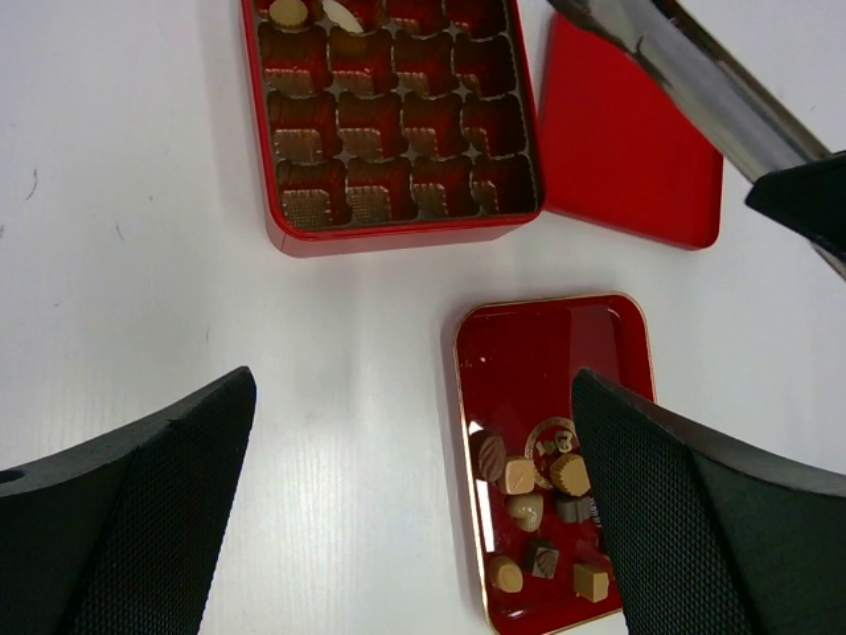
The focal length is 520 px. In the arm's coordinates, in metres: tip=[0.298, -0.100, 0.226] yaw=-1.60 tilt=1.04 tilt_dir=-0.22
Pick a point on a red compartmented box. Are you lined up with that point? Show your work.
Red compartmented box: pixel (389, 151)
Where the gripper would land, going straight down: (318, 389)
Offset right in the picture: about 0.042 m
Offset up in the picture: about 0.165 m
Picture right, in the arm's axes = (cos(yaw), sin(yaw)) = (cos(-1.60), sin(-1.60)) = (-0.029, -1.000)
Picture up, in the arm's axes = (-sin(yaw), cos(yaw)) = (1.000, -0.029)
Move = offset right * picture right + offset up * picture up = 0.042 * (-0.029, -1.000) + 0.165 * (1.000, -0.029) = (0.164, -0.047) m
Goal = tip + move = (0.298, -0.100) + (0.164, -0.047) = (0.462, -0.147) m
Length of the move = sqrt(0.164^2 + (-0.047)^2) = 0.171 m
Lined up (within 0.02 m)? 0.171 >= 0.02, so no
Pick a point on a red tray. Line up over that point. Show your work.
Red tray: pixel (521, 351)
Where the gripper would land, going straight down: (318, 389)
Offset right in the picture: about 0.151 m
Offset up in the picture: about 0.028 m
Picture right, in the arm's axes = (cos(yaw), sin(yaw)) = (cos(-1.60), sin(-1.60)) = (-0.029, -1.000)
Picture up, in the arm's axes = (-sin(yaw), cos(yaw)) = (1.000, -0.029)
Move = offset right * picture right + offset up * picture up = 0.151 * (-0.029, -1.000) + 0.028 * (1.000, -0.029) = (0.024, -0.152) m
Goal = tip + move = (0.298, -0.100) + (0.024, -0.152) = (0.322, -0.252) m
Length of the move = sqrt(0.024^2 + (-0.152)^2) = 0.154 m
Lined up already (within 0.02 m)? 0.154 >= 0.02, so no
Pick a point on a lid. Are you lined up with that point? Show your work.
Lid: pixel (629, 166)
Where the gripper would land, going straight down: (318, 389)
Offset right in the picture: about 0.258 m
Offset up in the picture: about 0.189 m
Picture right, in the arm's axes = (cos(yaw), sin(yaw)) = (cos(-1.60), sin(-1.60)) = (-0.029, -1.000)
Picture up, in the arm's axes = (-sin(yaw), cos(yaw)) = (1.000, -0.029)
Move = offset right * picture right + offset up * picture up = 0.258 * (-0.029, -1.000) + 0.189 * (1.000, -0.029) = (0.182, -0.263) m
Goal = tip + move = (0.298, -0.100) + (0.182, -0.263) = (0.480, -0.363) m
Length of the move = sqrt(0.182^2 + (-0.263)^2) = 0.320 m
Lined up (within 0.02 m)? 0.320 >= 0.02, so no
